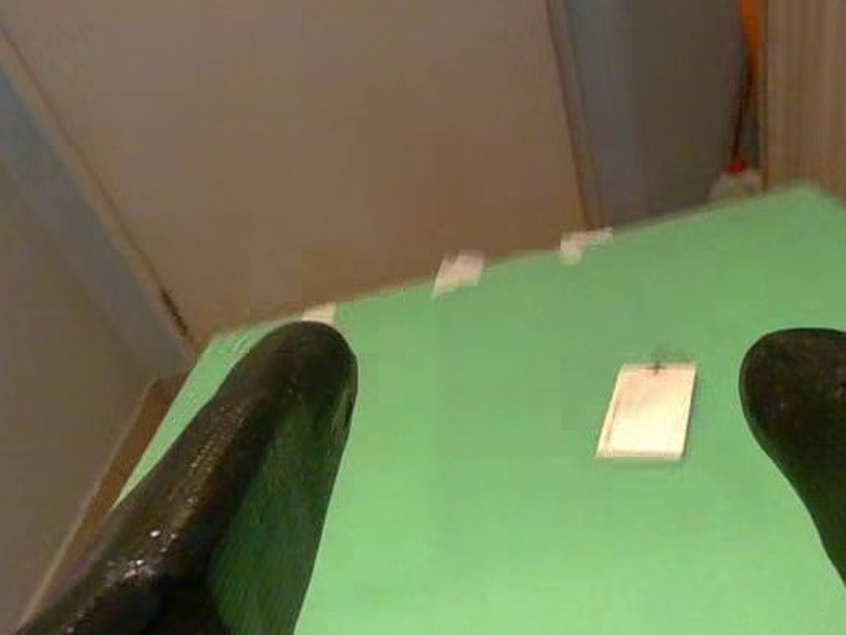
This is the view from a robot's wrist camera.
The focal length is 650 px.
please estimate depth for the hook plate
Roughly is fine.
378mm
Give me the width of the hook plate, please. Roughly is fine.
47mm
